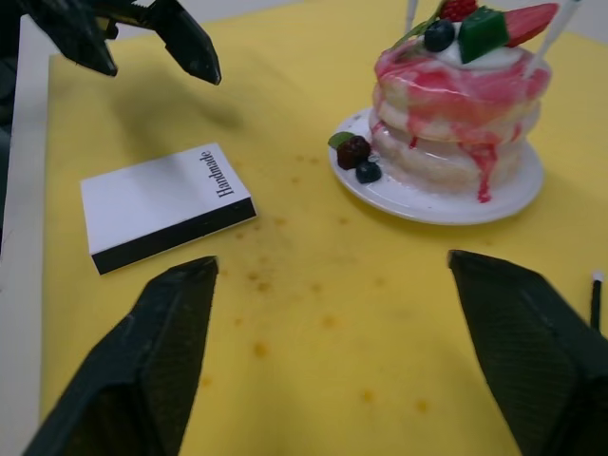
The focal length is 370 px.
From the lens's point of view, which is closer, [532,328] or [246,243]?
[532,328]

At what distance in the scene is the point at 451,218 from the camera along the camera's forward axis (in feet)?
0.603

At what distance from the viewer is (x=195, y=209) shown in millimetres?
198

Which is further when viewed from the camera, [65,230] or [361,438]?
[65,230]

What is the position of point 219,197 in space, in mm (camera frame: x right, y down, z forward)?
(-48, -16, 205)

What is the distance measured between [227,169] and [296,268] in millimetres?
81

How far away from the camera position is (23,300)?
18.4 centimetres

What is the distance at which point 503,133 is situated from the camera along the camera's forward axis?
170 mm

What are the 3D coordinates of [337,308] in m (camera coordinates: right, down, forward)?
(0.015, 0.037, 0.165)

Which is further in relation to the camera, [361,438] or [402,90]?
[402,90]

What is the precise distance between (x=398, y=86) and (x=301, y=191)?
80 millimetres

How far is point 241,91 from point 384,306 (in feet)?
0.753

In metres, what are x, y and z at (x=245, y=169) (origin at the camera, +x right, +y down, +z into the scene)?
(-0.039, -0.036, 0.239)

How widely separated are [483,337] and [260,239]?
128 mm

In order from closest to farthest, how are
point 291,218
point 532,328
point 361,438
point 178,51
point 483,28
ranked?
point 532,328 → point 361,438 → point 483,28 → point 291,218 → point 178,51

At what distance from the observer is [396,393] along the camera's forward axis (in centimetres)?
13.8

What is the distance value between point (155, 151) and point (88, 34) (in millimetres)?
92

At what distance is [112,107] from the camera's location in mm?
304

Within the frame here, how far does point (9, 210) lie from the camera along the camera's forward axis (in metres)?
0.235

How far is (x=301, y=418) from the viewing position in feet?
0.437

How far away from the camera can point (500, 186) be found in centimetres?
19.2

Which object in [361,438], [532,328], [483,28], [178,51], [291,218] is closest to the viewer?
[532,328]

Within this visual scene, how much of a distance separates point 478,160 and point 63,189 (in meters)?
0.247
